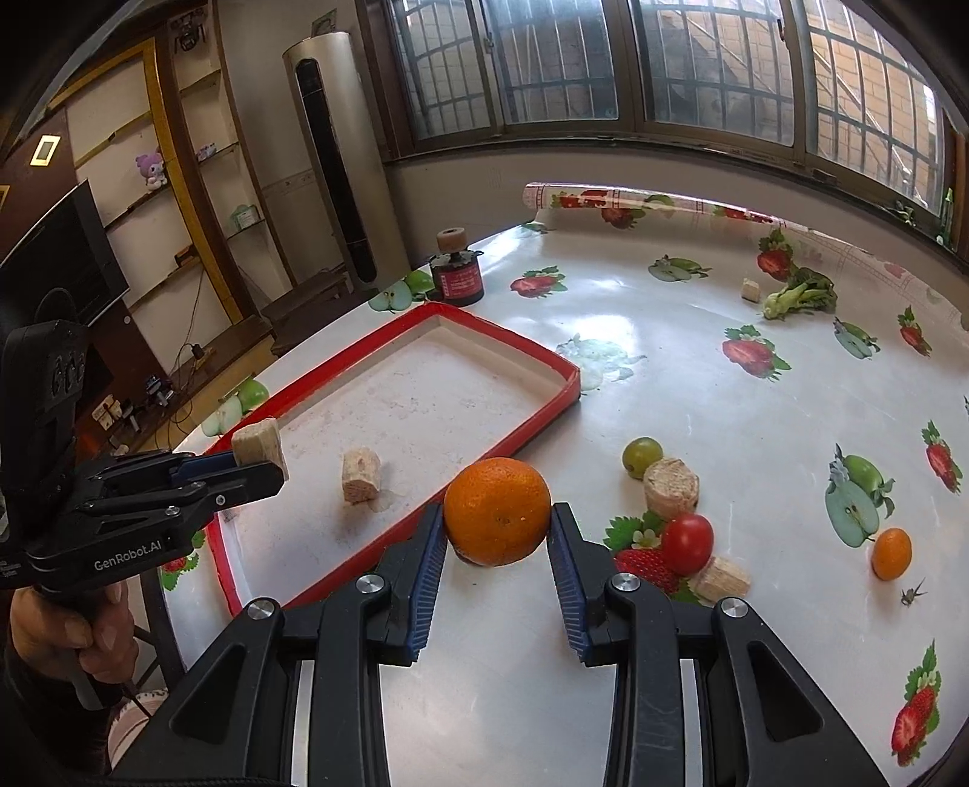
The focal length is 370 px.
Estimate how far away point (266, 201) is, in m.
1.527
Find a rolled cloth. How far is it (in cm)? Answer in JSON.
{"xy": [606, 197], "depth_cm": 46.0}
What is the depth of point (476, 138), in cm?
143.6
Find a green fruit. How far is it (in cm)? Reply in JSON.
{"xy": [644, 456], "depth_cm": 21.9}
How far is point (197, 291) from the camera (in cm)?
144.8
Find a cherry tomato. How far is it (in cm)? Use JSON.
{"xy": [688, 542], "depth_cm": 17.1}
